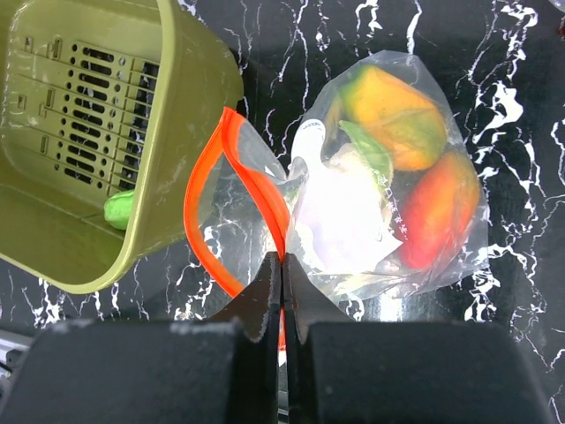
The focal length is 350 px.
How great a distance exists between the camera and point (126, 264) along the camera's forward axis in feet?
0.883

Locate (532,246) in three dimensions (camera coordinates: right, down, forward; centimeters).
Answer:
(23.6, 2.9, 32.8)

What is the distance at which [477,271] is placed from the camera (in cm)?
34.6

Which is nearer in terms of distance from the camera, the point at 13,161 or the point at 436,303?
the point at 436,303

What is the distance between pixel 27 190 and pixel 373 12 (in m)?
0.474

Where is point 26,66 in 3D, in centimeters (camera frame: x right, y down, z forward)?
(-34.7, -19.9, 45.6)

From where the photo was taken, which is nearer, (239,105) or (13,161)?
(239,105)

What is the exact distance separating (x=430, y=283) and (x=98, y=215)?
0.401 meters

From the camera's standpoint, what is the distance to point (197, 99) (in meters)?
0.283

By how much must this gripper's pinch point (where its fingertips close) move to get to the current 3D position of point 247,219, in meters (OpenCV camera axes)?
(-0.044, -0.015, 0.264)

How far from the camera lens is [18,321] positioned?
0.569 metres

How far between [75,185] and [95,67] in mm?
156

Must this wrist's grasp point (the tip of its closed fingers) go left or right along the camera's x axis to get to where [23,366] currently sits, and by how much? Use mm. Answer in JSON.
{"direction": "left", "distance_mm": 23}

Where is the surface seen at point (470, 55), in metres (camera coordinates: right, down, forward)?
(0.174, -0.151, 0.322)

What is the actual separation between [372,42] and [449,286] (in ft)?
0.858

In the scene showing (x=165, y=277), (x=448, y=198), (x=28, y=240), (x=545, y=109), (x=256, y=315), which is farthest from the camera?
(x=165, y=277)

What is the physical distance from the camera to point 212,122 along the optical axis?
0.321m

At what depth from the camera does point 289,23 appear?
369 millimetres

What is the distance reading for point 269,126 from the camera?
39.2 centimetres

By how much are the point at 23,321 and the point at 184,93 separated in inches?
21.28

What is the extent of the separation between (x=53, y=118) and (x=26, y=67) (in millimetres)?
75

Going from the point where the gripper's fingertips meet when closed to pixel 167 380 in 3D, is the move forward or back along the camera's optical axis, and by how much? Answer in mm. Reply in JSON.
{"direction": "back", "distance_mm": 116}

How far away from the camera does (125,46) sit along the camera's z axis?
41.2cm

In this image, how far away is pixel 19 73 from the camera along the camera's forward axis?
1.511ft

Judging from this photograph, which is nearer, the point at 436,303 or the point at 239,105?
the point at 436,303

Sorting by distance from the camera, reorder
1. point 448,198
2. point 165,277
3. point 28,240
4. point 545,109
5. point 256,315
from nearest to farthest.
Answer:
point 256,315
point 448,198
point 545,109
point 28,240
point 165,277

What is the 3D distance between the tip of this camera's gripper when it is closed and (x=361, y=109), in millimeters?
196
